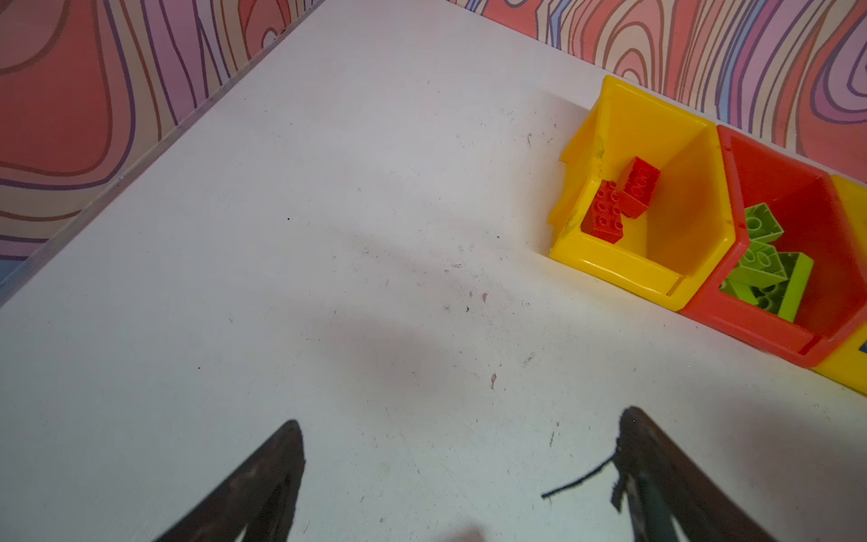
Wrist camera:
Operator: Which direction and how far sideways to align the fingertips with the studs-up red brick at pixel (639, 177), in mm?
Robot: 225 mm right
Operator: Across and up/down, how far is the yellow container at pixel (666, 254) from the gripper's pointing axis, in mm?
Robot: 218 mm right, then 31 mm down
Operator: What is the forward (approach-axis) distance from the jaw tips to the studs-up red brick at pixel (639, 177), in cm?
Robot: 27.0 cm
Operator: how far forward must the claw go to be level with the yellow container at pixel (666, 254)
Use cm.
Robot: 19.3 cm
